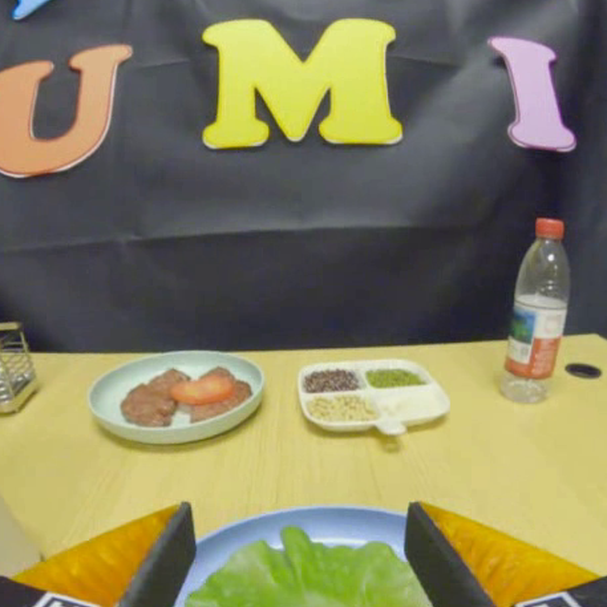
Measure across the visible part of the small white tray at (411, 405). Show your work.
Actual size ~ 16.4 cm
Edges: (299, 397), (448, 397)
Apparent size = 448 - 299 = 149 px
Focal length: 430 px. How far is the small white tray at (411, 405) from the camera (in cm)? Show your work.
Distance = focal length * actual size / apparent size = 430 * 16.4 / 149 = 47.3 cm
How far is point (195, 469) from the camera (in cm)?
35.0
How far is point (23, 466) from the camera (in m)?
0.323
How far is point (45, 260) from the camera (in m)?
0.677
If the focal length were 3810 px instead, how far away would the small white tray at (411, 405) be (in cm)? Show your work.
Distance = focal length * actual size / apparent size = 3810 * 16.4 / 149 = 419.4 cm
